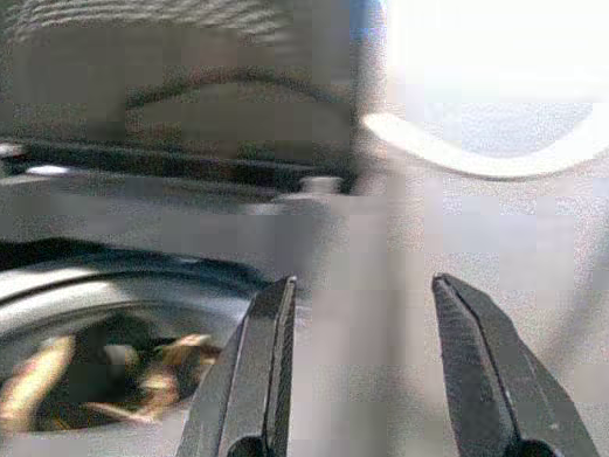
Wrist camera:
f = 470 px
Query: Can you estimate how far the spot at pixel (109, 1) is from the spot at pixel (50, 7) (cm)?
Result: 6 centimetres
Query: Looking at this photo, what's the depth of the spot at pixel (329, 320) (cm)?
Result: 23 centimetres
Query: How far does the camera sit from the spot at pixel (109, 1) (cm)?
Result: 43 centimetres
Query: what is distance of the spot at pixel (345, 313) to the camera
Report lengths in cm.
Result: 24 centimetres
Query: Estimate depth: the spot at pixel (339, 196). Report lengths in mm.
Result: 374 millimetres
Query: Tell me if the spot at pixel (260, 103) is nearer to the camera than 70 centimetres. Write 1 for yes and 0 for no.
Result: 1
